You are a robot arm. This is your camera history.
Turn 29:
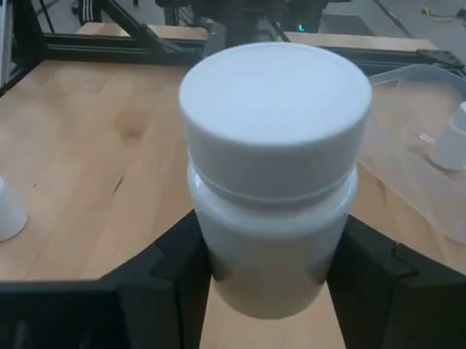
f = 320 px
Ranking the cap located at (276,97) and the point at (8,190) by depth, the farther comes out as the point at (8,190).
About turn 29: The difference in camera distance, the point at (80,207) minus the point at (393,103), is -15 cm.
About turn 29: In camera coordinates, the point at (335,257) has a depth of 9 cm.
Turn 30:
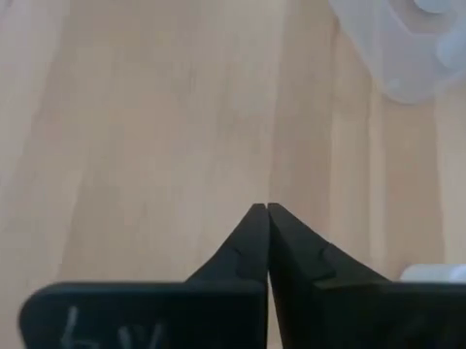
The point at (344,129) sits 27 cm from the camera.
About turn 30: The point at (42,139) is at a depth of 24 cm.
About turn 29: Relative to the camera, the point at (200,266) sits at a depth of 9 cm.
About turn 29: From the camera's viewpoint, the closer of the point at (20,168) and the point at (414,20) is the point at (20,168).
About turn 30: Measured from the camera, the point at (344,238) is 24 cm away.
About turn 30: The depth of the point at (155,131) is 25 cm.
